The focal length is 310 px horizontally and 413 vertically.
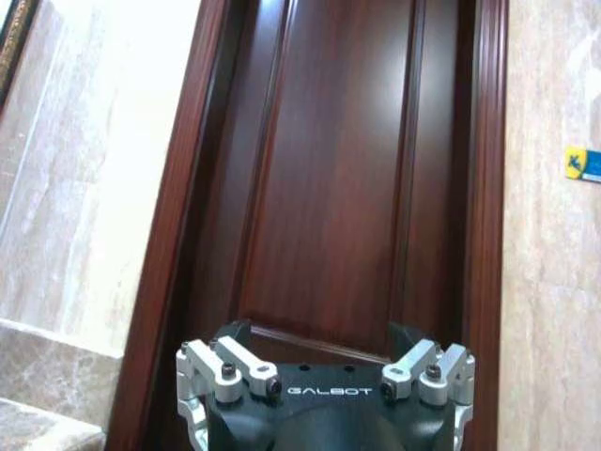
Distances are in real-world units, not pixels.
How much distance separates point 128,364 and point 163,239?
0.216 metres

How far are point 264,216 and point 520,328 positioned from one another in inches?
25.14

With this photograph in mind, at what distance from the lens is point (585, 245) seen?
2.270 ft

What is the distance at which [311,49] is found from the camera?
3.029ft

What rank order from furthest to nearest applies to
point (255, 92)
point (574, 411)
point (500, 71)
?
point (255, 92) > point (500, 71) > point (574, 411)

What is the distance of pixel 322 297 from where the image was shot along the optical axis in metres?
0.789

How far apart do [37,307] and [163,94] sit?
492 millimetres

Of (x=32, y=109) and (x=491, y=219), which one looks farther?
(x=32, y=109)

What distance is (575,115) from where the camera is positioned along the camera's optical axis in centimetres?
74.7

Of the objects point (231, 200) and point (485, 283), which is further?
point (231, 200)

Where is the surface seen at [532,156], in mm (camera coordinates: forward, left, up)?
(732, -559, 135)

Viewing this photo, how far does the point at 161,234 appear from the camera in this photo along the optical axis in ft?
2.333

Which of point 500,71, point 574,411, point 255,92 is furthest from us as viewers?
point 255,92

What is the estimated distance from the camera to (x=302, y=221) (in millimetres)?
826

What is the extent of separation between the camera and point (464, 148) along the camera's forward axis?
78.8cm

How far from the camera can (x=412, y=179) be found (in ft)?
2.749

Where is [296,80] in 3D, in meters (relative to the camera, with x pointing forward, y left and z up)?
(0.905, 0.021, 0.336)

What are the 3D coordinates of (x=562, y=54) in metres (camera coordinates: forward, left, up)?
(0.777, -0.668, 0.341)

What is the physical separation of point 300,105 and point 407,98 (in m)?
0.310

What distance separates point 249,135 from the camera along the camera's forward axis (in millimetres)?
874

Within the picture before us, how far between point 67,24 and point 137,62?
0.747 ft

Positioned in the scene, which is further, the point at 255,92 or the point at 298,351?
the point at 255,92

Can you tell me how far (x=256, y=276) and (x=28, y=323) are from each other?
1.739ft
